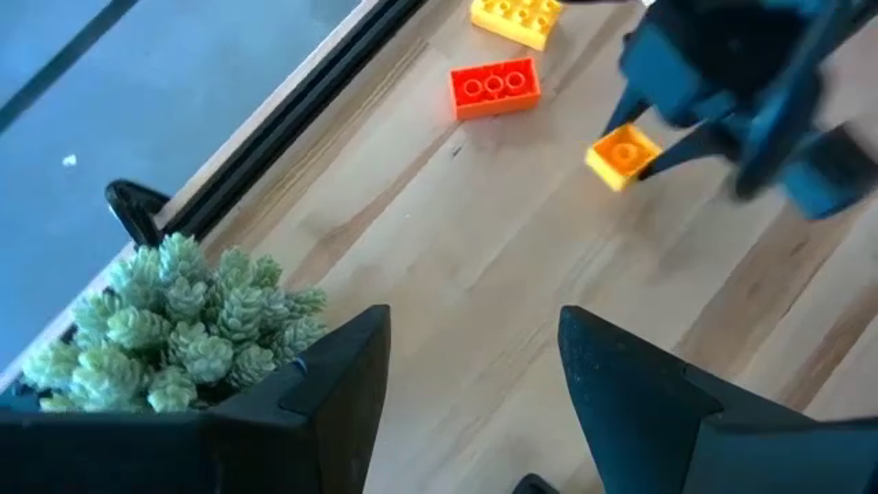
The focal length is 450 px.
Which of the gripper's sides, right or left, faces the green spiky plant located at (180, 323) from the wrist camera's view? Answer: left
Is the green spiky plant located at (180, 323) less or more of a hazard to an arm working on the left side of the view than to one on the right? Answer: more
